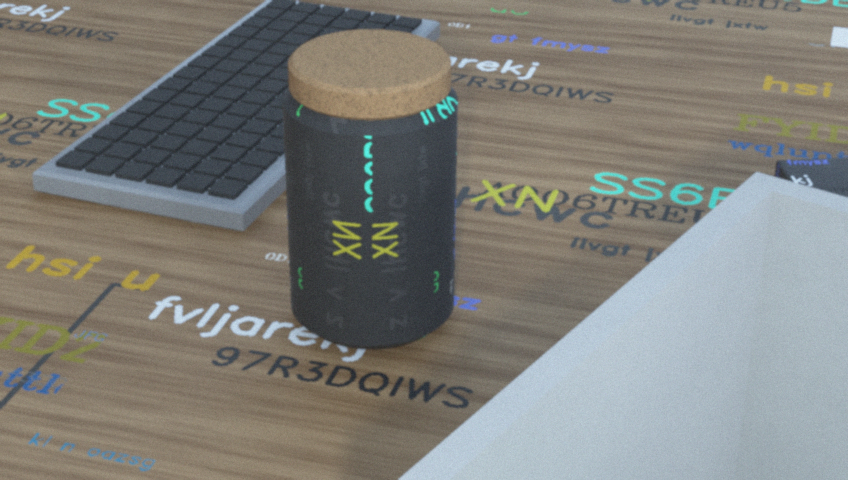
**Is the keyboard near (208, 123) out past 50 inches from the camera? Answer yes or no.**
no

**Is the point at (554, 282) out past 10 inches from the camera? Answer yes or no.**
yes

**Is the point at (488, 365) out past 56 inches from the camera? Answer yes or no.**
no

